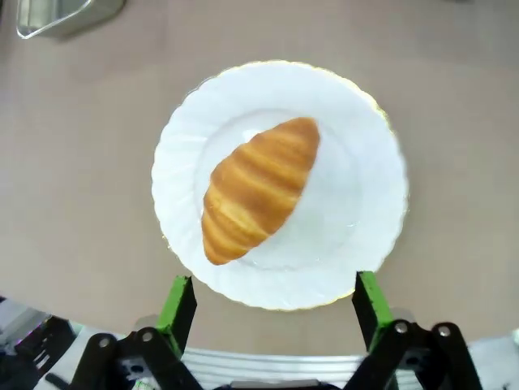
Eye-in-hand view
Which way should the plate seen at column 343, row 227 be pushed to move it toward the middle of the photo, left or right?
Answer: Left
If one were laid flat on top of the other, which could end up completely hidden from above, the plate seen at column 343, row 227 or the croissant?
Answer: The croissant
Would it be wrong to call the croissant the smaller one compared with the plate seen at column 343, row 227?
Answer: No
